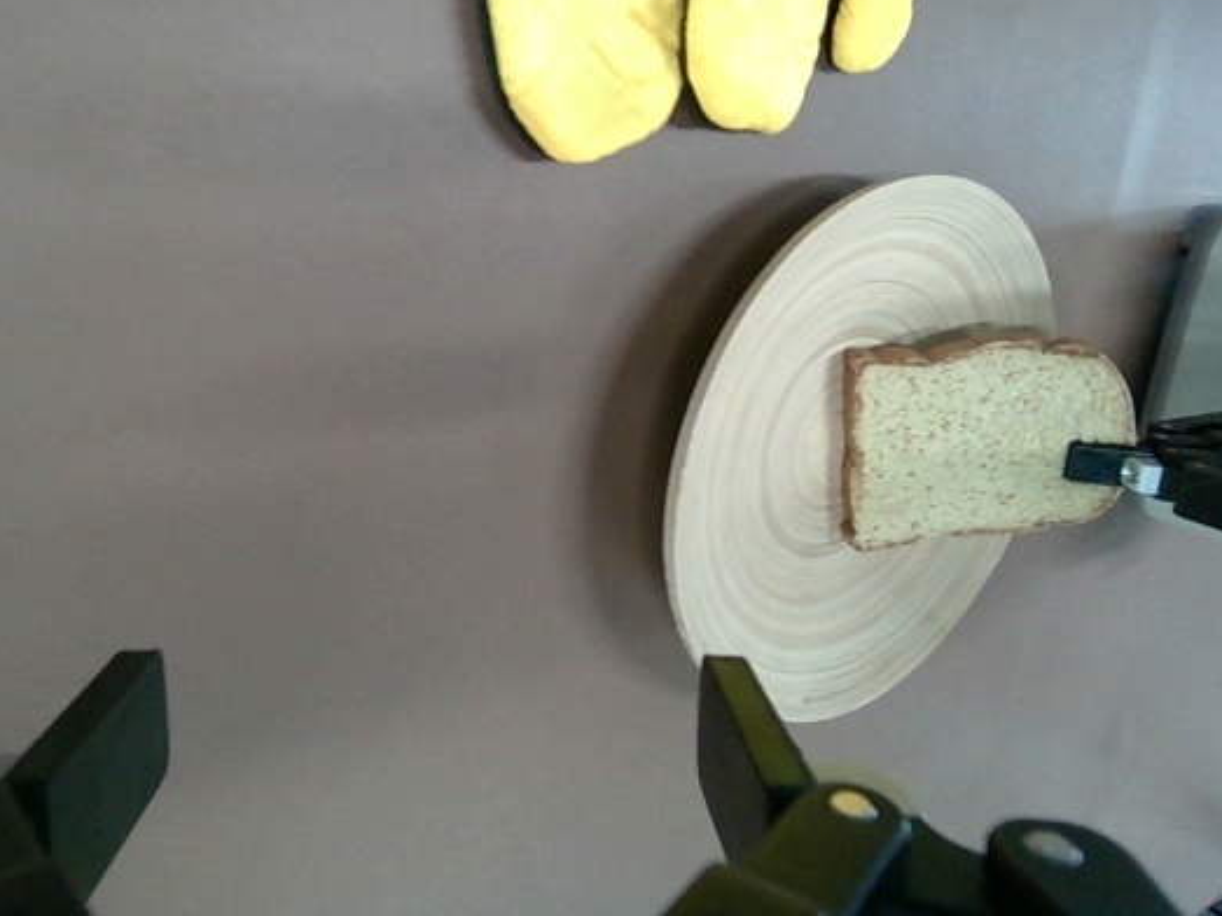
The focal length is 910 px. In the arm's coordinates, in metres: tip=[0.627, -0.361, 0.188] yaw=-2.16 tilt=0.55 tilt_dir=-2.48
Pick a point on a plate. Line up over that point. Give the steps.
Plate: pixel (919, 255)
Going straight down, the gripper lands at: (188, 427)
Gap right in the picture ≈ 0.372 m
Gap up in the picture ≈ 0.034 m
Picture right, in the arm's axes = (cos(yaw), sin(yaw)) = (cos(-2.16), sin(-2.16)) = (-0.556, -0.831)
Picture up, in the arm's axes = (-sin(yaw), cos(yaw)) = (0.831, -0.556)
Move = gap right × picture right + gap up × picture up = 0.372 × (-0.556, -0.831) + 0.034 × (0.831, -0.556) = (-0.179, -0.328) m
Goal = tip + move = (0.627, -0.361) + (-0.179, -0.328) = (0.448, -0.689) m
Distance to move = √((-0.179)² + (-0.328)²) = 0.374 m
Lined up before moving (within 0.02 m)? 0.374 ≥ 0.02, so no
